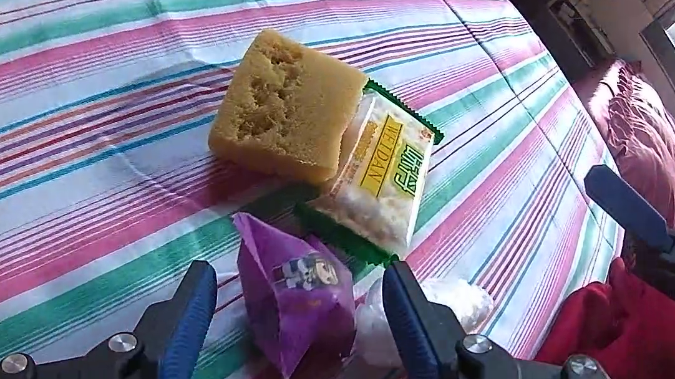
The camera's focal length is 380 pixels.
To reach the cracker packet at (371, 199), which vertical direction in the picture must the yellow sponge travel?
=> down
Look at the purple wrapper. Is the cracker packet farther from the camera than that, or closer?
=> farther
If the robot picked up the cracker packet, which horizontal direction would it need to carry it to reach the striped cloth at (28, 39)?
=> left
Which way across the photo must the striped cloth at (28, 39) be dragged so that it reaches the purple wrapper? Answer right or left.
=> right
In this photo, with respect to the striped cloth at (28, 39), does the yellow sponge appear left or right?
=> right
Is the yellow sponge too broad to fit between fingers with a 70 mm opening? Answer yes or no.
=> no
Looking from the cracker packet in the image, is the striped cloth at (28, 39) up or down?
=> up
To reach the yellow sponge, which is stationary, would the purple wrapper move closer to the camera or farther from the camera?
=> farther
